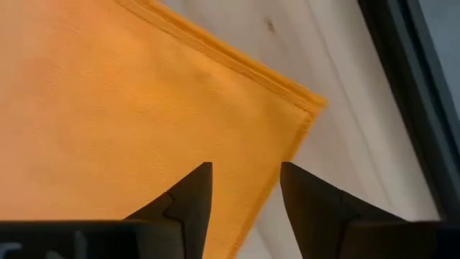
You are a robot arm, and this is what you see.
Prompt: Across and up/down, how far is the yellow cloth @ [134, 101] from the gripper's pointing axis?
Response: You'd move 6.5 centimeters left and 2.4 centimeters up.

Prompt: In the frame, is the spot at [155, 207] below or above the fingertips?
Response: The spot at [155, 207] appears below the fingertips in the frame.

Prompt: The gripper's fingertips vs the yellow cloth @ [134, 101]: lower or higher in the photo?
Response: In the photo, the gripper's fingertips appear lower than the yellow cloth @ [134, 101].

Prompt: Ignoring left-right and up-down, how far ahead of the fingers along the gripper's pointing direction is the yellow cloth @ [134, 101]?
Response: 3.6 centimeters more.

